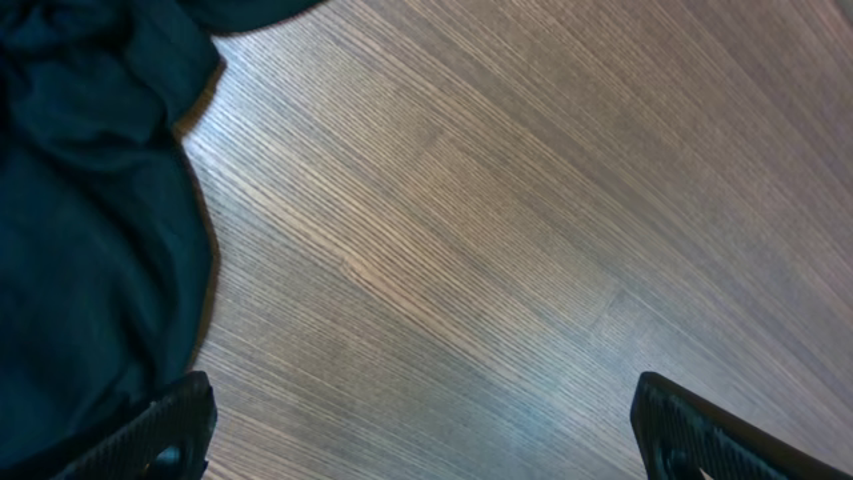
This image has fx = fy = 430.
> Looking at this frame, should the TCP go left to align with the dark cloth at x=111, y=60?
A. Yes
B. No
A.
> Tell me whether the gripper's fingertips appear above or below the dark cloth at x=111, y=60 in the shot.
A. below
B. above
A.
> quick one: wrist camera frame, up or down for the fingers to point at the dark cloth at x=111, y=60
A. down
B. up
B.
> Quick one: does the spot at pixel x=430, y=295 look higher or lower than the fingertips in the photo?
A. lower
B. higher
B.
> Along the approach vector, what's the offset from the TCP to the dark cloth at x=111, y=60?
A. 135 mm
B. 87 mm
A.
